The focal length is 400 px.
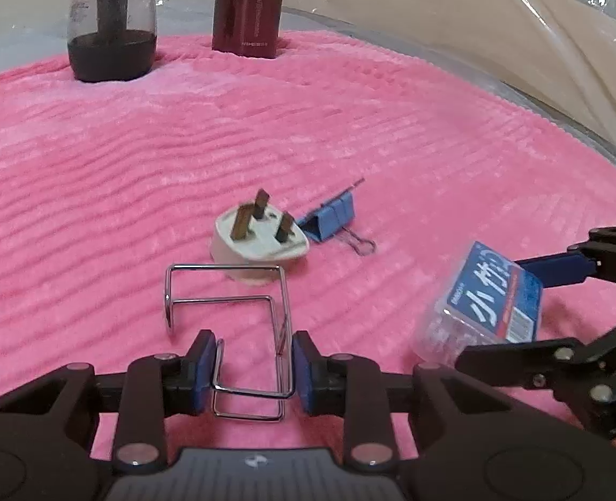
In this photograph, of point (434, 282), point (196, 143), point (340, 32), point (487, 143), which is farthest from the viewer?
point (340, 32)

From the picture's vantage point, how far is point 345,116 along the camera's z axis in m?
0.42

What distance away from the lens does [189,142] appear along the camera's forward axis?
12.23 inches

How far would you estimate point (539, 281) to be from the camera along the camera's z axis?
199 millimetres

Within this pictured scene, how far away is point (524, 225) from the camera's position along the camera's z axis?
330 millimetres

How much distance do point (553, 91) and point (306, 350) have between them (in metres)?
0.98

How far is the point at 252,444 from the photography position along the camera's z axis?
145 mm

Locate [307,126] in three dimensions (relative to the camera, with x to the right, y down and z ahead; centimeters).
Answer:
(0.1, -12.2, 38.3)

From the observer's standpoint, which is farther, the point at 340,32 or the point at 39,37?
the point at 340,32

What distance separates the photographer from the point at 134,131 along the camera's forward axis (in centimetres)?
30.4

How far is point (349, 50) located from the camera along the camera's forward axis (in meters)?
0.72

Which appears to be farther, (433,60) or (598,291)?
(433,60)

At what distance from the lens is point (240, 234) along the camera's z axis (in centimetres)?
20.4

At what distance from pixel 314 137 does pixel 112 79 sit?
0.28 metres

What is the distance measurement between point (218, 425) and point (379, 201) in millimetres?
209

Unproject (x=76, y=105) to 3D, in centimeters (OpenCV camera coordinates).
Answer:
(-23.3, -14.9, 34.0)

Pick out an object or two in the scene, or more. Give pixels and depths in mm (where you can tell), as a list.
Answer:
- maroon flask (248, 4): 537 mm
- dark glass jar (112, 30)
- white three-pin plug (260, 245): 209 mm
- pink blanket (51, 223): 211 mm
- bent metal wire hook (220, 299)
- blue binder clip (332, 219): 255 mm
